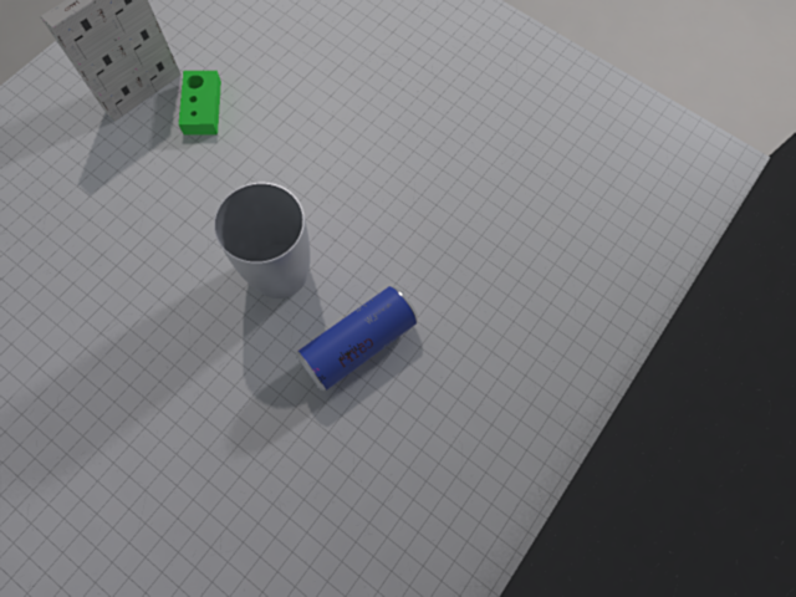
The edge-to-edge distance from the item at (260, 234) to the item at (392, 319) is 0.061 m.
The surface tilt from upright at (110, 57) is 0 deg.
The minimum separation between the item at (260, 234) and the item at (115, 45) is 0.262 m.
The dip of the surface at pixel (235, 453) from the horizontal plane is 0 deg.
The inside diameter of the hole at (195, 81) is 0.022 m.
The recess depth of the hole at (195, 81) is 0.021 m.
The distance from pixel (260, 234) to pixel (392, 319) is 0.187 m.
